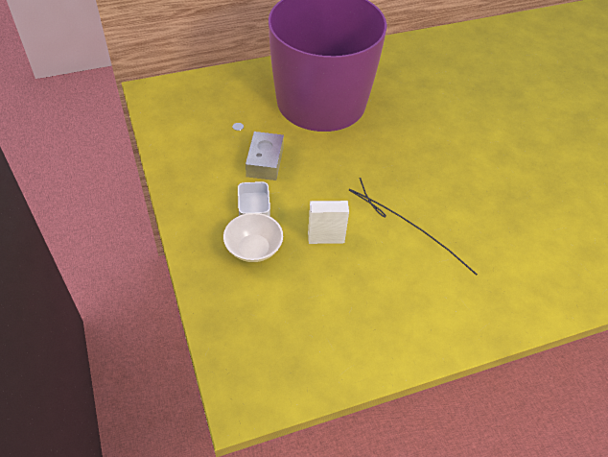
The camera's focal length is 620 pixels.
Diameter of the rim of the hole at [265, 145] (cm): 2.9
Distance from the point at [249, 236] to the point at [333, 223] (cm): 15.1
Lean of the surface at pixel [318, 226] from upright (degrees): 0
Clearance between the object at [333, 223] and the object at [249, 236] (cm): 4.5
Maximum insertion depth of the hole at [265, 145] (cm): 0.6
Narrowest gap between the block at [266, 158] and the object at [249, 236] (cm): 11.2
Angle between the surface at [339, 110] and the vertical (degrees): 6
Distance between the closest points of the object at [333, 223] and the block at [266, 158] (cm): 13.7
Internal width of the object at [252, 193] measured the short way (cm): 5.1
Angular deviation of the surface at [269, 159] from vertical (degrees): 90
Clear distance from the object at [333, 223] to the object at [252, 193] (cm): 7.4
